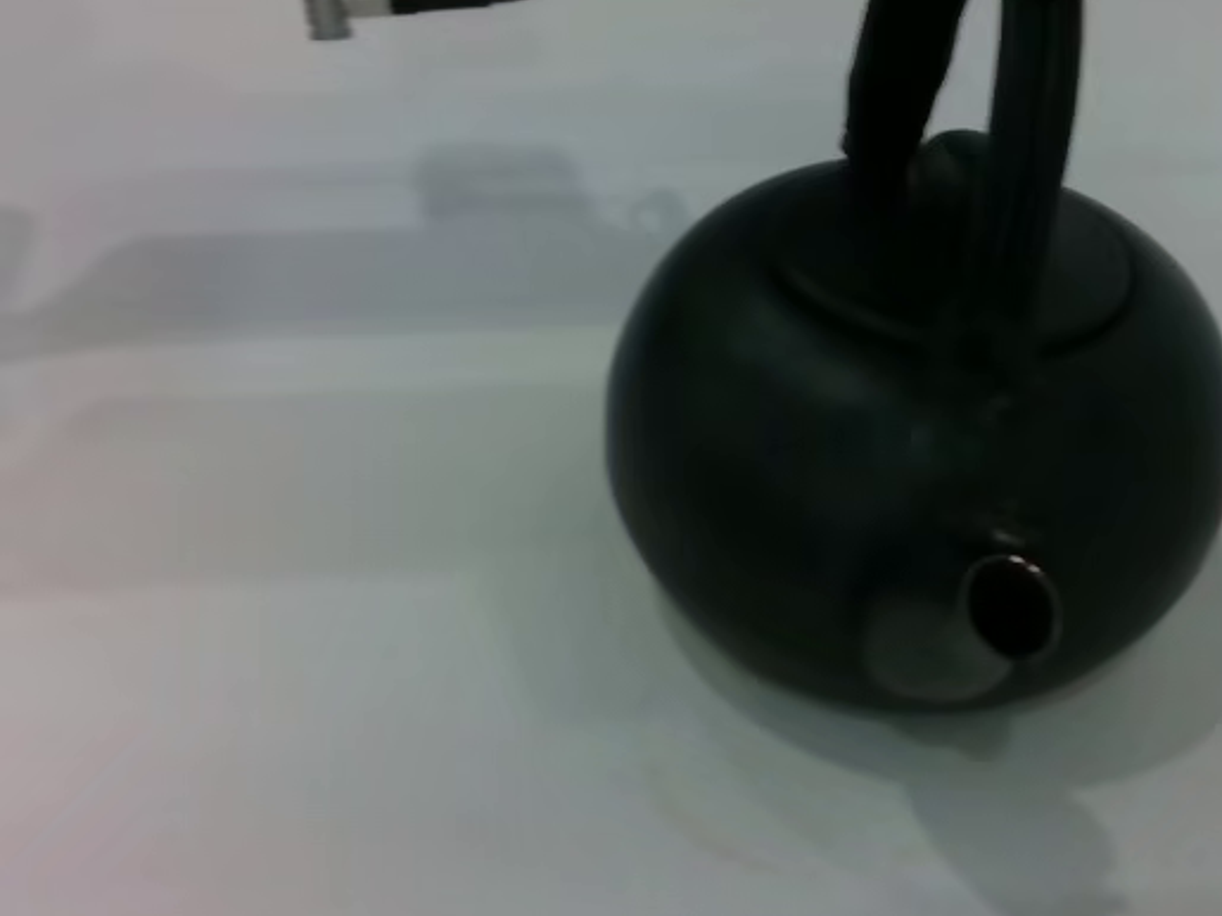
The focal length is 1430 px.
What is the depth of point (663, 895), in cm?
27.1
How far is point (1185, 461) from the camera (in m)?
0.271
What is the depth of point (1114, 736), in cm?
31.0
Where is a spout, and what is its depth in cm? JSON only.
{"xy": [936, 651], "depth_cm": 23.6}
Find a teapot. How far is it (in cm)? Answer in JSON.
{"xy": [926, 416], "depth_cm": 25.2}
